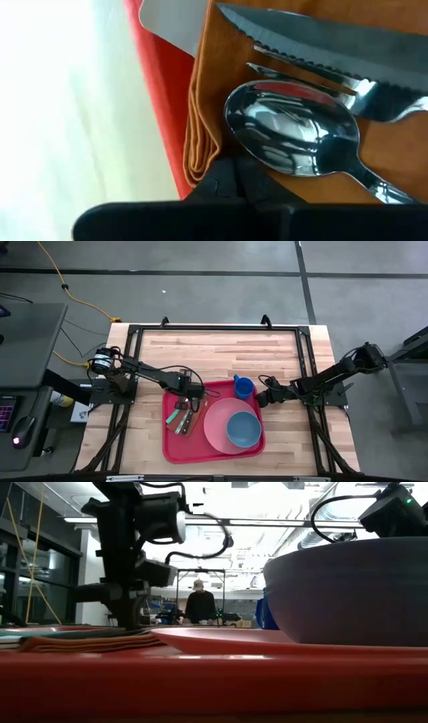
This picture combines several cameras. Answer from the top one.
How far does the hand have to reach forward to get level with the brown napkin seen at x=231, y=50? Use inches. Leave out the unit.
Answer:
0.2
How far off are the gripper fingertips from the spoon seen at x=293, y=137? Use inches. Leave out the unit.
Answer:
1.2
